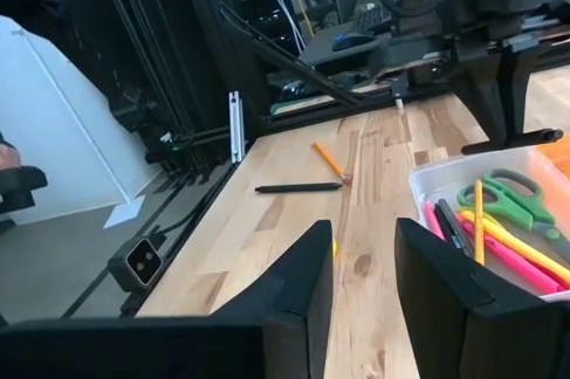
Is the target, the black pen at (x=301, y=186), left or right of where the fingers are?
left
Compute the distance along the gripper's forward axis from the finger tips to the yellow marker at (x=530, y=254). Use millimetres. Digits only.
164
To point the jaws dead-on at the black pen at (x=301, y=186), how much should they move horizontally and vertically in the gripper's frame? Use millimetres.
left 48, down 158
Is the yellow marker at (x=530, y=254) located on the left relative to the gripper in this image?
no
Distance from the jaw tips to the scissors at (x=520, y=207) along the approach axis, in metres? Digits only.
0.225
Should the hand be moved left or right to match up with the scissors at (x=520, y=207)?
right
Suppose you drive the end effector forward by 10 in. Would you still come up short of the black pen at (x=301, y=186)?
yes
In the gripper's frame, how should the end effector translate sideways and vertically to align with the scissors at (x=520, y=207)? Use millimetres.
right 171, down 103
